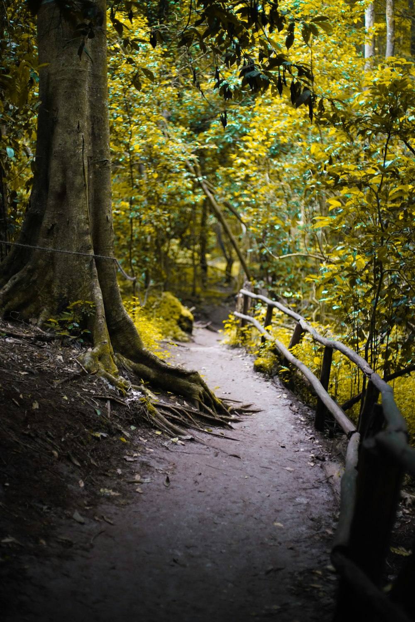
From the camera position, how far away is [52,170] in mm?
5211

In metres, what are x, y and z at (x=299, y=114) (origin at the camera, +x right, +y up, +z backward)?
(1.85, 3.95, -9.86)

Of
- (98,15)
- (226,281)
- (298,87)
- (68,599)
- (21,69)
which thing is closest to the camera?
(68,599)

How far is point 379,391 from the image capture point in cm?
435

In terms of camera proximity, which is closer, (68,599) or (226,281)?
(68,599)

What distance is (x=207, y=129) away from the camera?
42.6ft

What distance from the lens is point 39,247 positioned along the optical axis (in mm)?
5000

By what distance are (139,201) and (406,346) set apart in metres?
7.15

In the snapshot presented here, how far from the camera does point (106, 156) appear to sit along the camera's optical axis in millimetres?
5711

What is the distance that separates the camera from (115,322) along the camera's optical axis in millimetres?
5570

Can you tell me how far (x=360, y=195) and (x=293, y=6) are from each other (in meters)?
6.36

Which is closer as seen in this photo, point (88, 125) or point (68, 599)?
point (68, 599)

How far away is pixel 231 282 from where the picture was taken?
22.1 meters

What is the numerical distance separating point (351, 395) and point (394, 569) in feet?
9.51

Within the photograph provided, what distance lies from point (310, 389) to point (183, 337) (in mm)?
6429

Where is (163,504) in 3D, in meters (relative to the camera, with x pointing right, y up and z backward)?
(-0.32, -1.40, -3.54)

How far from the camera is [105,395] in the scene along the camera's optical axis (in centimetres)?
453

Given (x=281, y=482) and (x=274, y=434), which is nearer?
(x=281, y=482)

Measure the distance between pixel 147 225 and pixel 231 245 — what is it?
11751mm

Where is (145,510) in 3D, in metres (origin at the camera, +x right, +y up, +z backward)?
(-0.43, -1.38, -3.39)

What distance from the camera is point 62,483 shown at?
130 inches

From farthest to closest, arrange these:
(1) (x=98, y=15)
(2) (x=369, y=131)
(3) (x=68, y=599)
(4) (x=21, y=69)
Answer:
(2) (x=369, y=131) > (4) (x=21, y=69) > (1) (x=98, y=15) > (3) (x=68, y=599)

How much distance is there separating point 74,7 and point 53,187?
7.27 ft
